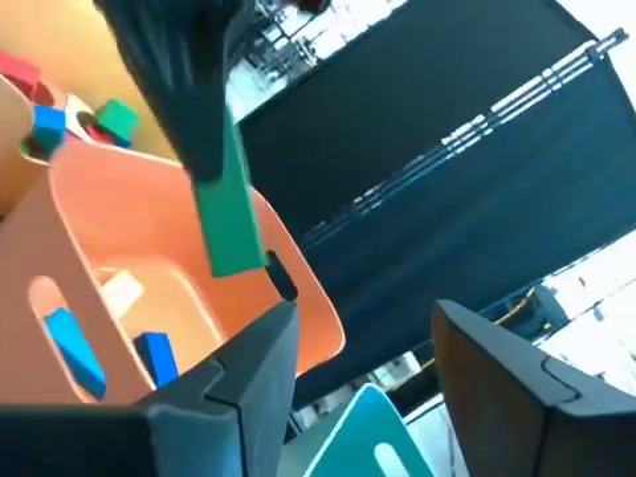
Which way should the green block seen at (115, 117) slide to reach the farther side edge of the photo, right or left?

Right.

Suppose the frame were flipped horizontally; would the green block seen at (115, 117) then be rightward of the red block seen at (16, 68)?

No.

